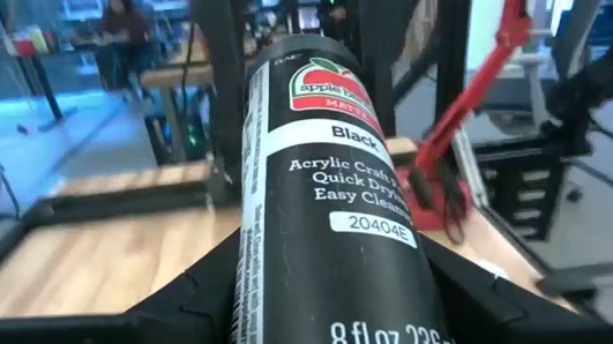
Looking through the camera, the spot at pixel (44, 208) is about 61.8 cm away.
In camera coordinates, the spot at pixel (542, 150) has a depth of 54.3 cm.
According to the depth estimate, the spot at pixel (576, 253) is 153.9 cm from the camera.
